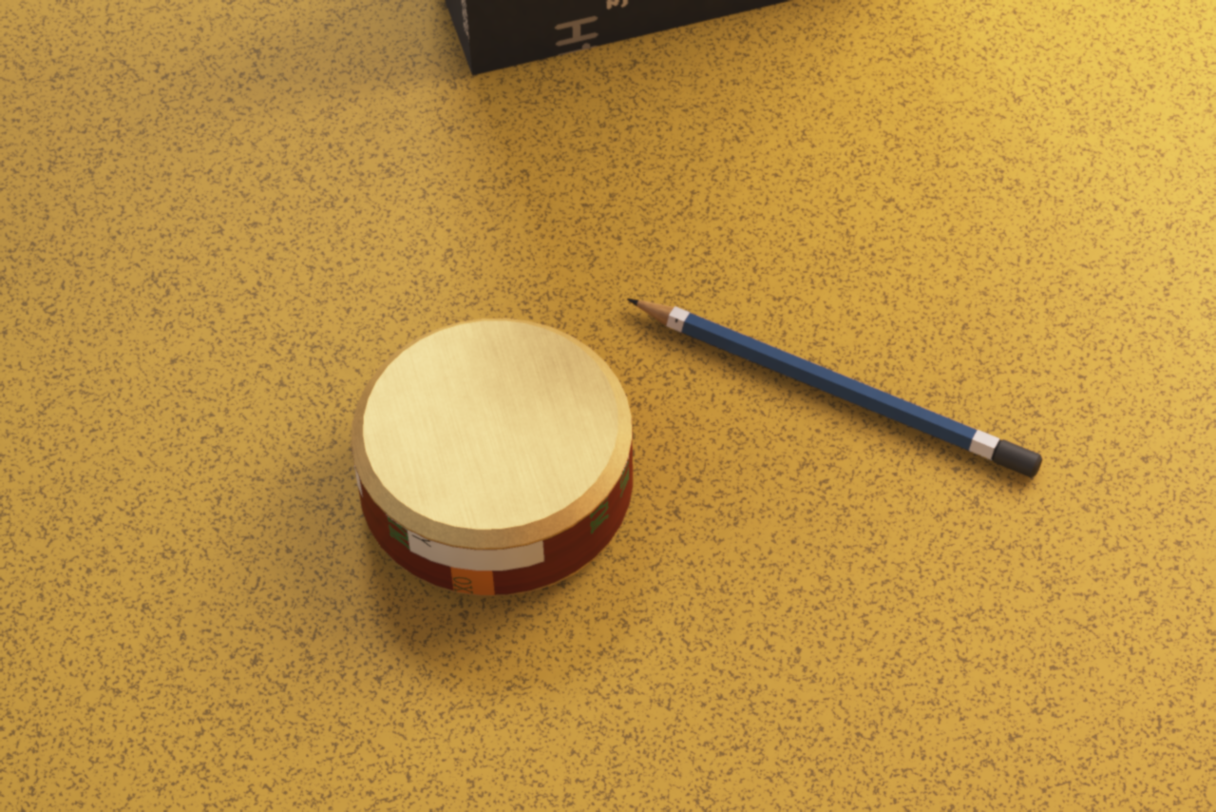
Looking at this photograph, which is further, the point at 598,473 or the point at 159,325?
the point at 159,325

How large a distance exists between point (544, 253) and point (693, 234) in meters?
0.050

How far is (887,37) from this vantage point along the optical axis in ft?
3.256

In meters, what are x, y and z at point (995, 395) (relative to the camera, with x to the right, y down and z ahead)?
(0.123, -0.003, 0.902)

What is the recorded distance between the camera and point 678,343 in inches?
36.09

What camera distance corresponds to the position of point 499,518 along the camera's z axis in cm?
83.7

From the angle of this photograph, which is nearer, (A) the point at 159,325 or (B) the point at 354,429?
(B) the point at 354,429

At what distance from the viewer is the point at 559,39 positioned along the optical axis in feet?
3.226

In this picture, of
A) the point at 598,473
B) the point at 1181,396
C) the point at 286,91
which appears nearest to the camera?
the point at 598,473

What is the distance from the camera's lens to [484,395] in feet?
2.832

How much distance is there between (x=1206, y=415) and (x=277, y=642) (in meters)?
0.298

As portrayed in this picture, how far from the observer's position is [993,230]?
0.941 m

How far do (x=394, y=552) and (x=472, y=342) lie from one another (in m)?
0.069

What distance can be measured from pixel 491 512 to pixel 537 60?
0.700 feet

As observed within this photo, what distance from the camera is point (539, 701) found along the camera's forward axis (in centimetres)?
84.1

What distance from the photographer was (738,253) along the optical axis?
938mm

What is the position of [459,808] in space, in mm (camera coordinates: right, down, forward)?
(-43, 116, 821)
